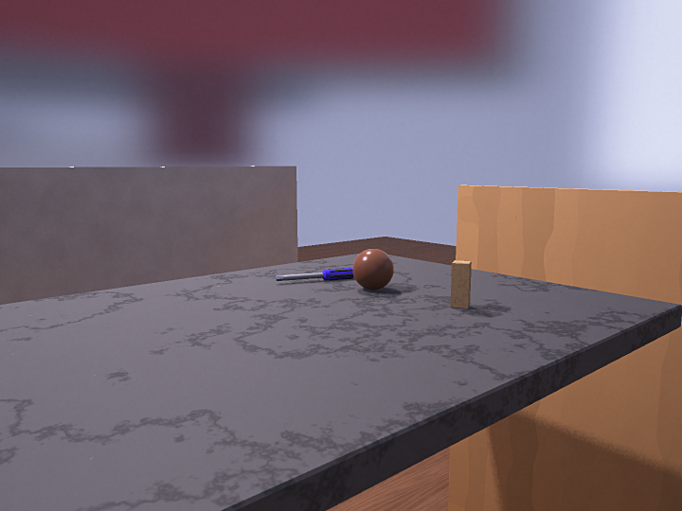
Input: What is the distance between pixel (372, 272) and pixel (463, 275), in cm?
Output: 12.9 cm
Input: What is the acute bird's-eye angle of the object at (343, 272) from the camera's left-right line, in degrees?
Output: 19 degrees
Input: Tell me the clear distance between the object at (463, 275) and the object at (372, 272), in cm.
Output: 9.8 cm
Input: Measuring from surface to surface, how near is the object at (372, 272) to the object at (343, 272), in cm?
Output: 4.5 cm
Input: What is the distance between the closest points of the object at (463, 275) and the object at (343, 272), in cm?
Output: 19.2 cm
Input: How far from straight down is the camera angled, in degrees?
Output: 81 degrees
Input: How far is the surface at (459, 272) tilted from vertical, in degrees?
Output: 0 degrees
